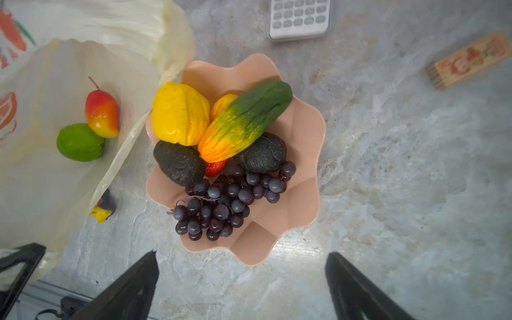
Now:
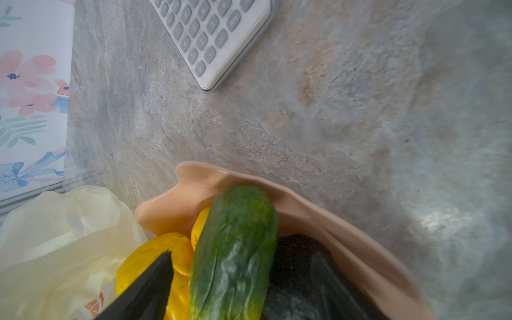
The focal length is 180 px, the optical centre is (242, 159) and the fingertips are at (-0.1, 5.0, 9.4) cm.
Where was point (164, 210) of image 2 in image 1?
[209, 75]
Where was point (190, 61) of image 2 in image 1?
[274, 16]
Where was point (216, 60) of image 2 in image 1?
[288, 29]
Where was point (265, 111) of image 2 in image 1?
[291, 72]
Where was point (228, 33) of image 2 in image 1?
[303, 23]
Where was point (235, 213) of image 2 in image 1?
[280, 86]
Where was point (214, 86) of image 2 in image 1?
[276, 39]
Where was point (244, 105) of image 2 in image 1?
[282, 61]
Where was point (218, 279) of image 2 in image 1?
[255, 107]
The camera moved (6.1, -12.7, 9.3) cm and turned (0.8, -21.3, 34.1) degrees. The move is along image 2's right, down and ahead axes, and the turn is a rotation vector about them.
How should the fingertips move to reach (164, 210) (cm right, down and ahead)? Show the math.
Match in image 1: (209, 75)
Lens distortion: small, but non-square pixels can throw off triangulation
Depth ≈ 16.4 cm
Right of the camera ≈ -7.1 cm
Down from the camera ≈ 4.3 cm
Offset = (right, down, depth) - fingertips = (-7.1, 4.3, 16.4) - (-0.1, 5.0, 9.4) = (-7.0, -0.7, 7.0) cm
Is that point where the fingertips would close? no
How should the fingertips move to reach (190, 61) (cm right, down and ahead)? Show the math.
Match in image 1: (274, 16)
Lens distortion: small, but non-square pixels can throw off triangulation
Depth ≈ 14.8 cm
Right of the camera ≈ -4.3 cm
Down from the camera ≈ -7.6 cm
Offset = (right, down, depth) - fingertips = (-4.3, -7.6, 14.8) - (-0.1, 5.0, 9.4) = (-4.2, -12.6, 5.4) cm
Is that point where the fingertips would close? no
